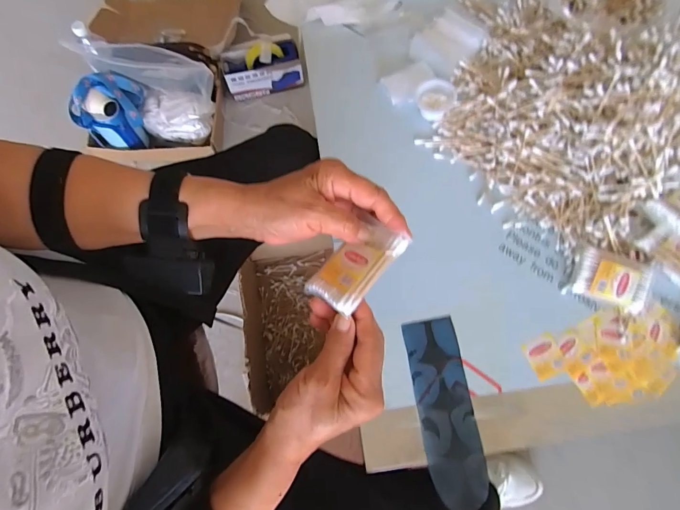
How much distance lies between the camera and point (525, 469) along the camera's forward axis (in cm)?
76.2

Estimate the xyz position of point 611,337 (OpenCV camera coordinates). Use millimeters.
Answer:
(309, 94, 426)

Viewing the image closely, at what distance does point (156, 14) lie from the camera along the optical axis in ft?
3.939

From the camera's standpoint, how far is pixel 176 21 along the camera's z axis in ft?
4.057

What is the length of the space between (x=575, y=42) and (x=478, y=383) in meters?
0.428

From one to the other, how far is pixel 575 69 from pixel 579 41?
0.119 feet

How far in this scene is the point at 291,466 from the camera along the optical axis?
274 mm

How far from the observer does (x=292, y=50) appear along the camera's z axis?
99.6cm

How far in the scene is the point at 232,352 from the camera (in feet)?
2.900

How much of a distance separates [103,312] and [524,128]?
1.639ft

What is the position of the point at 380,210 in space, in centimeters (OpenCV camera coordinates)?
(3.2, -3.5, 29.2)

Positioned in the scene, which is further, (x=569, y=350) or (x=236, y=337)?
(x=236, y=337)

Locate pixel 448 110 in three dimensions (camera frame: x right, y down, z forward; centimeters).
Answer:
(14.4, -19.3, 50.1)

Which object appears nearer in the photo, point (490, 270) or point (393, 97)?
point (490, 270)

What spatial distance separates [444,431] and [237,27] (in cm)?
115.5

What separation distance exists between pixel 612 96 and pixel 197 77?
75.2 centimetres

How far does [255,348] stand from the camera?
2.832 feet

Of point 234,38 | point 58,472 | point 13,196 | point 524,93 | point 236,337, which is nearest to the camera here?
point 58,472

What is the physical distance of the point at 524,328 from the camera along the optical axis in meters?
0.431

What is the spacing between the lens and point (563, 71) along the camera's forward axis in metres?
0.463

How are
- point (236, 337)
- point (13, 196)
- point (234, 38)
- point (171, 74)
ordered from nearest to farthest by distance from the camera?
point (13, 196) → point (171, 74) → point (236, 337) → point (234, 38)

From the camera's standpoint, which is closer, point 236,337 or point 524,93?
point 524,93

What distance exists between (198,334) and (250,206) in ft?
0.812
